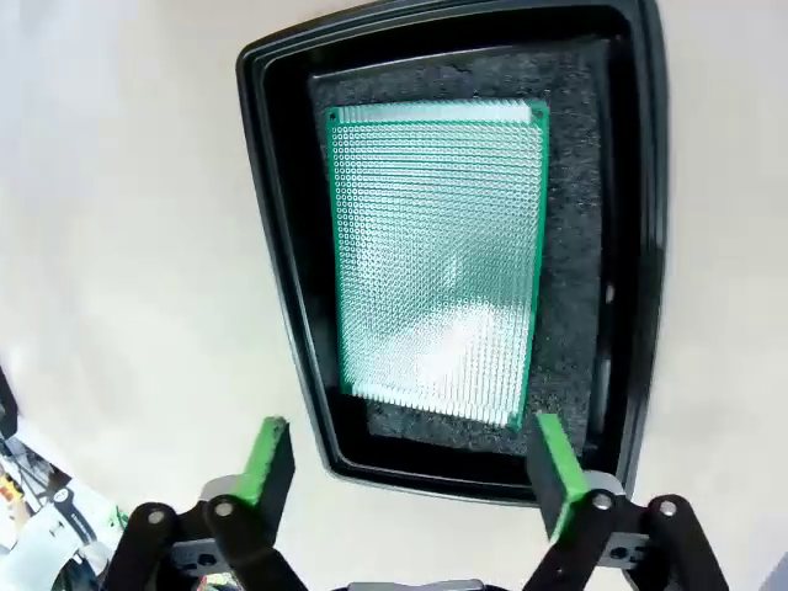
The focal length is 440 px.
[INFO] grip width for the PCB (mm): 79
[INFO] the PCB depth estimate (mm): 161
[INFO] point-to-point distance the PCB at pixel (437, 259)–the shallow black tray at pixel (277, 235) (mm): 61
